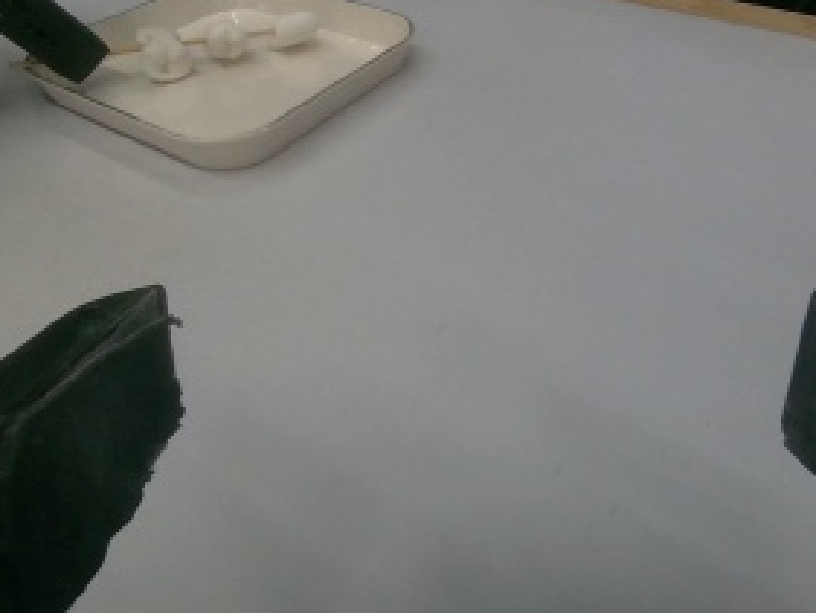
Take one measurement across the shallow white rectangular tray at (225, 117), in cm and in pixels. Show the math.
True span ≈ 15.7 cm
Opposite edges: (100, 121), (388, 11)
Apparent span = √((388 - 100)² + (121 - 11)²) = 308 px
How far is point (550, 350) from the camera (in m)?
0.192
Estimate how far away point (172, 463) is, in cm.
16.5
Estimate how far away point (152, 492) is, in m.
0.160
